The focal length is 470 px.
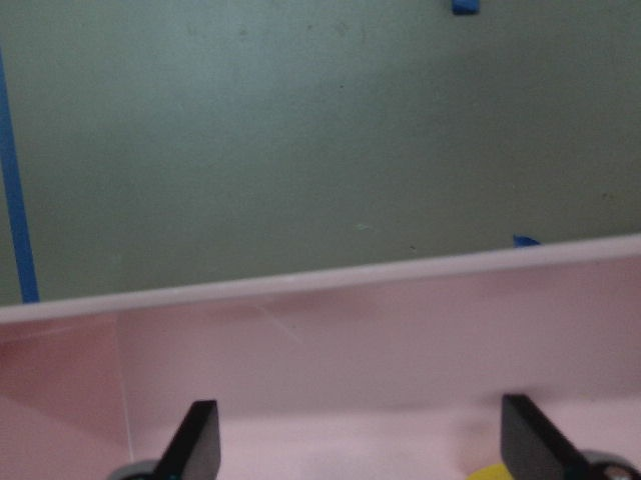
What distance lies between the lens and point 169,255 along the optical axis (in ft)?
0.72

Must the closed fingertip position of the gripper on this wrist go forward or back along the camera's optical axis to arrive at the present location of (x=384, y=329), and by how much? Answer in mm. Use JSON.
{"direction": "forward", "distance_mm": 37}

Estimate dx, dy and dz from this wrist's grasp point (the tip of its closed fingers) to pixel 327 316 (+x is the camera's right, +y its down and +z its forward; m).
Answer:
(-0.010, -0.025, 0.042)

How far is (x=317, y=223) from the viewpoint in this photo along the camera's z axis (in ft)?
0.68

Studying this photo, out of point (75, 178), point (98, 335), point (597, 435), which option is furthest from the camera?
point (75, 178)

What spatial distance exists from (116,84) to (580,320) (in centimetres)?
23.4

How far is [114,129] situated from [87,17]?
59 millimetres

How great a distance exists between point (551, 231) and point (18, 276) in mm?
255

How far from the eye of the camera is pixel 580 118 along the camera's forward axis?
0.613ft

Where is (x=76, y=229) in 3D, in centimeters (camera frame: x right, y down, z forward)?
(-12.2, -0.6, 23.2)

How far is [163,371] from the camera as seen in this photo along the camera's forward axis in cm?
21.7

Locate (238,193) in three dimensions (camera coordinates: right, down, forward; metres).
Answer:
(-0.038, -0.022, 0.215)

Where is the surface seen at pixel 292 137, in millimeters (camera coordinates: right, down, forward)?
(-13, -47, 210)

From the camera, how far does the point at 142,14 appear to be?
8.83 inches

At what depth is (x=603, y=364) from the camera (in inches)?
7.13

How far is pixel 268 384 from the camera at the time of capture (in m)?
0.21

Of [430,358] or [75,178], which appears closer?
[430,358]

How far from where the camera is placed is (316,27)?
20.8 cm

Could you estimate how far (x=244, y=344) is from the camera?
209 mm

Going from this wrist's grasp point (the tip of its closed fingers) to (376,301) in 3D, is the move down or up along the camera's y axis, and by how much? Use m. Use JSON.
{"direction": "up", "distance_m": 0.032}

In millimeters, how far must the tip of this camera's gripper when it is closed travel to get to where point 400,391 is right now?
42

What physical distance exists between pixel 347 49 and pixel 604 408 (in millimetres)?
182

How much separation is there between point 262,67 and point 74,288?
5.61 inches

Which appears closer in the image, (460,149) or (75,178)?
(460,149)

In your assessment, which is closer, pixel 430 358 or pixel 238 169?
pixel 430 358

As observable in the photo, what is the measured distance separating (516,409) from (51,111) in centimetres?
24.6

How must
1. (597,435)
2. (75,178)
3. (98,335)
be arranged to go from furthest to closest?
(75,178), (98,335), (597,435)
